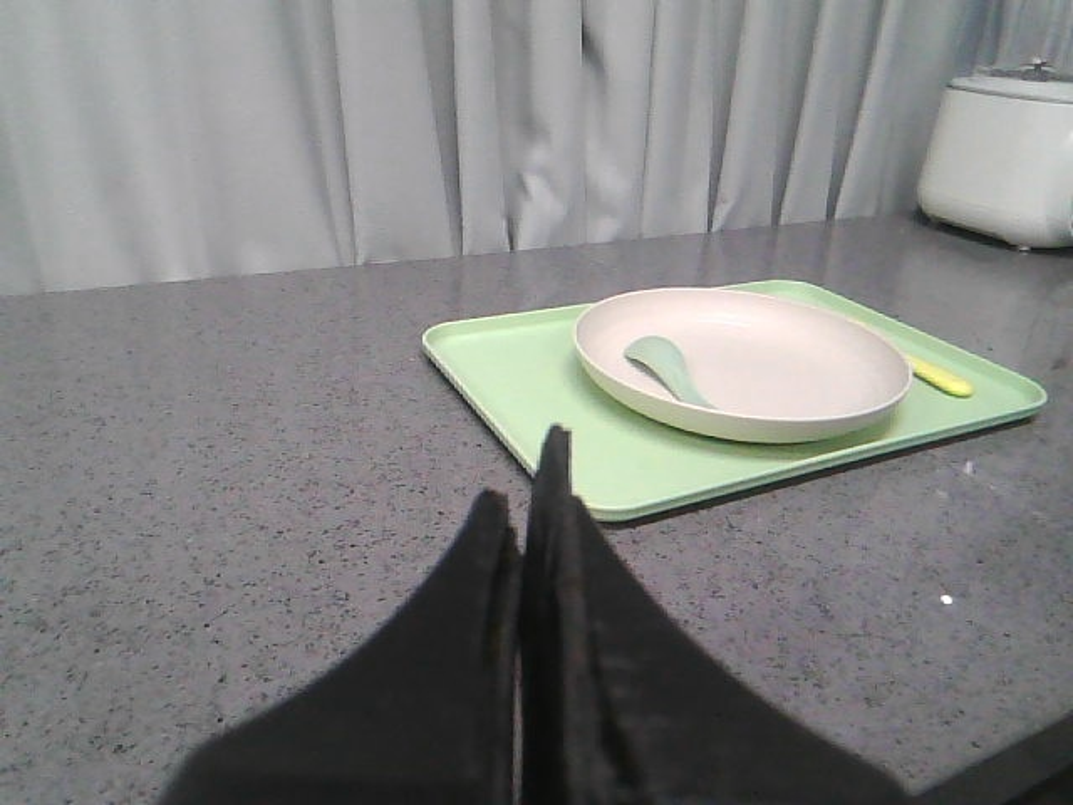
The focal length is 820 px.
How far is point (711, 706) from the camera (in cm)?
6.8
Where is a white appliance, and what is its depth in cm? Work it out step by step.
Pixel: (996, 176)
Edges: (995, 71), (995, 237)
Apparent size = 237 − 71 = 166 px
True size ≈ 18.9 cm
Depth = focal length × true size ÷ apparent size = 820 × 18.9 ÷ 166 = 93.4 cm
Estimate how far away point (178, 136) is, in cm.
68.9
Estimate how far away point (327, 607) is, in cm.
35.7
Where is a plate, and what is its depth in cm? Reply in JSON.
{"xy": [788, 373], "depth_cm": 58.4}
